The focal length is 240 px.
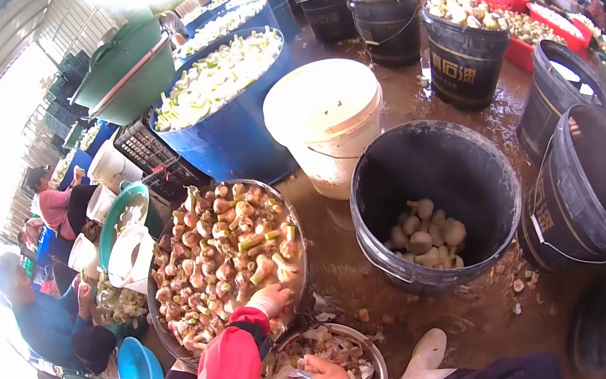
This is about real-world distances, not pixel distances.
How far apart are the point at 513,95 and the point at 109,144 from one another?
2551 millimetres

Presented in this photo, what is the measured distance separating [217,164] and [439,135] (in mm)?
698

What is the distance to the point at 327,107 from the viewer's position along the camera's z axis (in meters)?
0.820

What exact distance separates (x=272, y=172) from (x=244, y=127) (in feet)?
0.877

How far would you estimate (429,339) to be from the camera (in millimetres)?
471

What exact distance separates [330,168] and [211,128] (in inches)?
14.52

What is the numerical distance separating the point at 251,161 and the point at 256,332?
0.614 metres

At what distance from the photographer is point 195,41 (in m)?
1.066

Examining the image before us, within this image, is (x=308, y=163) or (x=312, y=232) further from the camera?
(x=312, y=232)

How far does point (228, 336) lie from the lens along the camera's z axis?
33.4 cm

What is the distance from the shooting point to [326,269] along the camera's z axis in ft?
2.365

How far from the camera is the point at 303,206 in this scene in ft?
2.938

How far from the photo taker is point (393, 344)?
20.96 inches

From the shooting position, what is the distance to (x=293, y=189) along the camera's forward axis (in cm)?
92.2

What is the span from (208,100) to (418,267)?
0.681 metres

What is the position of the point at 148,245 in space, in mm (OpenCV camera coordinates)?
(-585, 205, 739)

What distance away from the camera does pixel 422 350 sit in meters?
0.458

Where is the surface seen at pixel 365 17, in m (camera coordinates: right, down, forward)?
(0.290, -0.815, 0.879)

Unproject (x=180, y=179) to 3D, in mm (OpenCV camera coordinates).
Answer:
(-601, -56, 1062)
